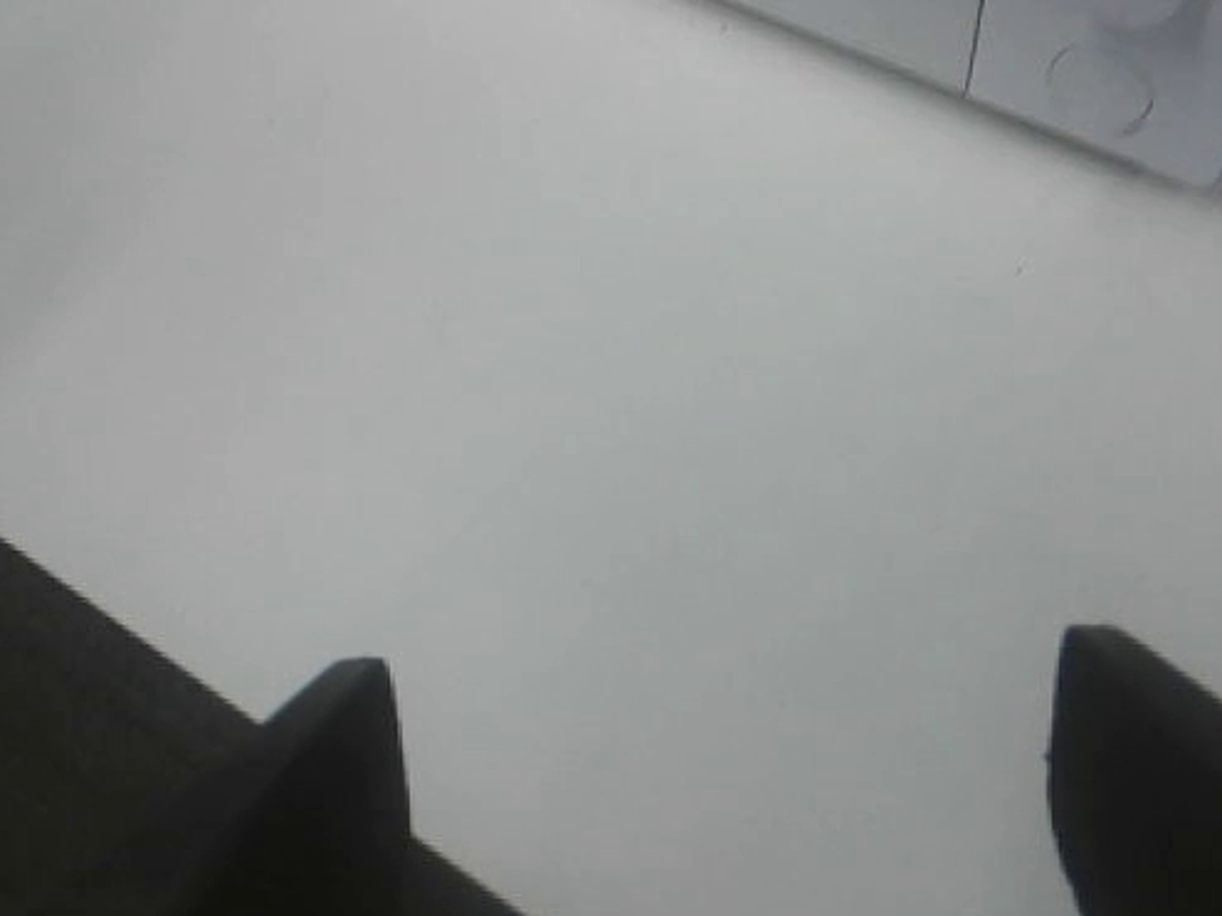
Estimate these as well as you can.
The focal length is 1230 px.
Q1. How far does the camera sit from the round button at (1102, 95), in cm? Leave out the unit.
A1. 40.5

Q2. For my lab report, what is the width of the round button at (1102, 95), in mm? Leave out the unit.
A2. 35

